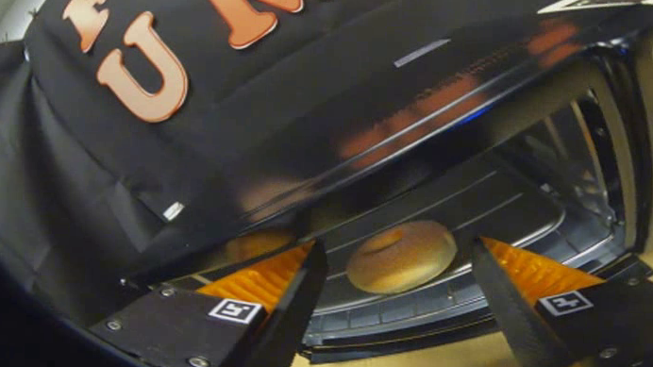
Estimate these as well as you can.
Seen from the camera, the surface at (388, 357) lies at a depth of 18.9 cm.
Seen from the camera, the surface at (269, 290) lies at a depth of 10.9 cm.
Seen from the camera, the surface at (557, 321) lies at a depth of 5.6 cm.
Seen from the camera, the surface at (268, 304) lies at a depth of 10.0 cm.
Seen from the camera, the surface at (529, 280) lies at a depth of 8.6 cm.
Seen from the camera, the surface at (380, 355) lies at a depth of 19.3 cm.
